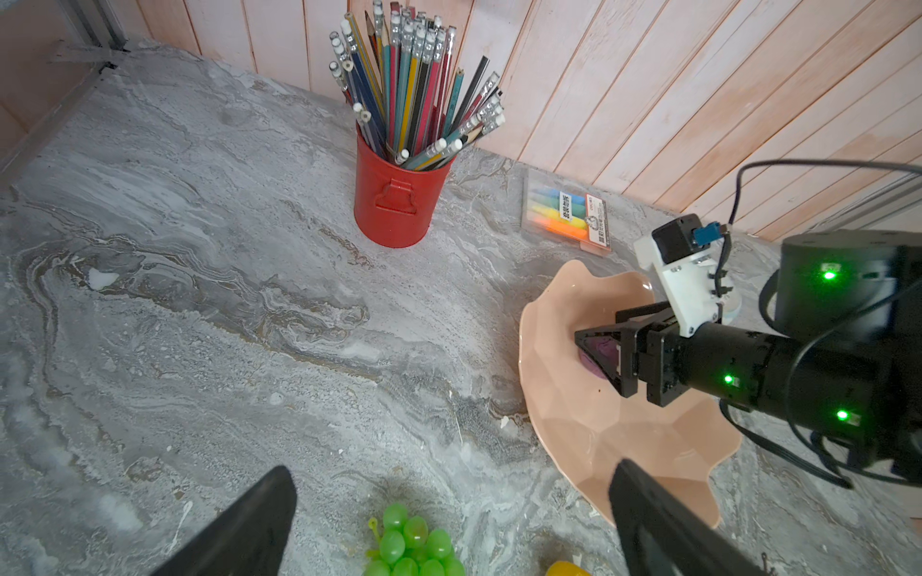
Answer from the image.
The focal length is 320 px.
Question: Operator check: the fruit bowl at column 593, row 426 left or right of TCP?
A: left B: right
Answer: B

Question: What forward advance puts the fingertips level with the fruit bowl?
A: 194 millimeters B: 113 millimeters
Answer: A

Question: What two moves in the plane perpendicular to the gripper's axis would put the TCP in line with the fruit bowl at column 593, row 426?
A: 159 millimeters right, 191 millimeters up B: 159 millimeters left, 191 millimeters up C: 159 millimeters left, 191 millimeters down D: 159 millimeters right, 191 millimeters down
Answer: D

